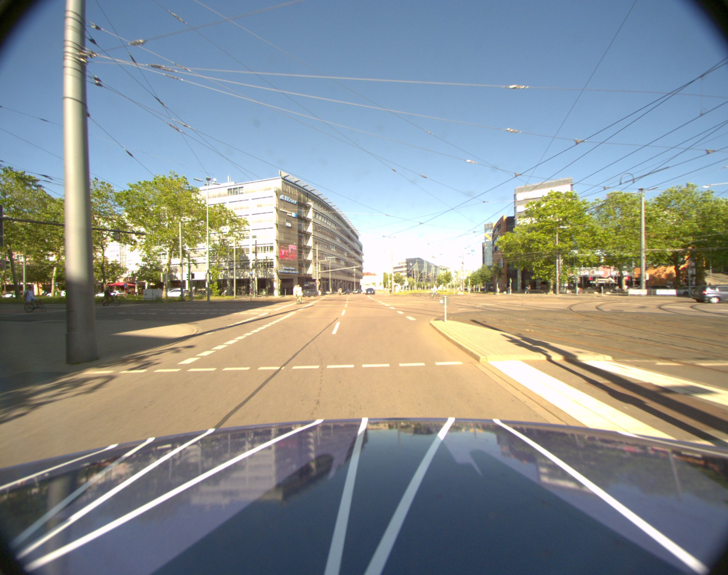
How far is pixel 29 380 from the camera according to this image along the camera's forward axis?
5.10 meters

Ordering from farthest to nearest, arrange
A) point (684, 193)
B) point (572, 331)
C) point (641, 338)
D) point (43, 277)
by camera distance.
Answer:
point (43, 277) > point (684, 193) > point (572, 331) > point (641, 338)

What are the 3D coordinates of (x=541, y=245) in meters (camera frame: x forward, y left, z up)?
(47.84, -32.85, 8.36)

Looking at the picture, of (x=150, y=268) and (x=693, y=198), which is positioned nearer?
(x=693, y=198)

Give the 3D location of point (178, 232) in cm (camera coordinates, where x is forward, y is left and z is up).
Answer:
(3664, 2676, 835)

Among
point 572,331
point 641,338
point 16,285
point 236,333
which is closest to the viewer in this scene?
point 641,338

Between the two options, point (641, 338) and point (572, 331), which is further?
point (572, 331)

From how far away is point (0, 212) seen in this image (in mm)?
13910

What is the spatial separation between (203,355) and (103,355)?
8.88 feet

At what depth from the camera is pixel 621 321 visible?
1103 cm

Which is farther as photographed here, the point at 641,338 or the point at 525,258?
the point at 525,258

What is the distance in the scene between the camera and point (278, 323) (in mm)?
12606

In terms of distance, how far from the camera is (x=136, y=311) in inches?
761

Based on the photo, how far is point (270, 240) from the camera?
174 feet

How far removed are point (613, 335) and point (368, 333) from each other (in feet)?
25.5

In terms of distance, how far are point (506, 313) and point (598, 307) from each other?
9.42 m

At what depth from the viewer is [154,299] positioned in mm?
29914

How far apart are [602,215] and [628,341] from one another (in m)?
58.8

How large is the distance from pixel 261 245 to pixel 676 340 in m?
56.8

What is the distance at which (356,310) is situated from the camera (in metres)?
18.3

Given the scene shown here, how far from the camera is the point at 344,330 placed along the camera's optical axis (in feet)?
32.5

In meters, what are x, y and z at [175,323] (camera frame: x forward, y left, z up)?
(13.59, 10.12, -1.75)

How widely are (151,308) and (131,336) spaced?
15000 millimetres
